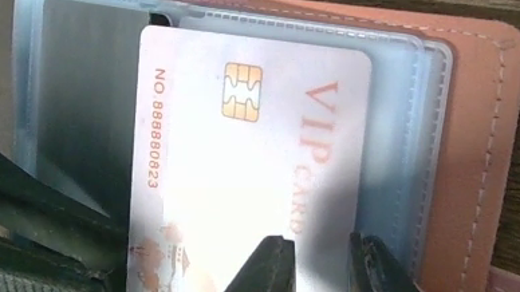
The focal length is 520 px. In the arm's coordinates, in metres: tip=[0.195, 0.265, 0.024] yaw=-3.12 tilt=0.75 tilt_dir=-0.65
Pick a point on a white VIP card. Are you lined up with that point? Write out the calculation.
White VIP card: pixel (249, 123)
Spot straight below the gripper: (329, 265)
Error right in the image ≈ -0.016 m
Error up in the image ≈ 0.026 m
Image right, in the arm's axes = (cos(yaw), sin(yaw)) = (cos(-3.12), sin(-3.12)) = (-1.000, -0.022)
Image up, in the arm's axes = (-sin(yaw), cos(yaw)) = (0.022, -1.000)
Move = error right * image right + error up * image up = -0.016 * (-1.000, -0.022) + 0.026 * (0.022, -1.000) = (0.017, -0.026) m
Goal = tip + move = (0.195, 0.265) + (0.017, -0.026) = (0.212, 0.239) m
Distance to move = sqrt(0.017^2 + (-0.026)^2) = 0.031 m
Lined up (within 0.02 m)? 0.031 >= 0.02, so no
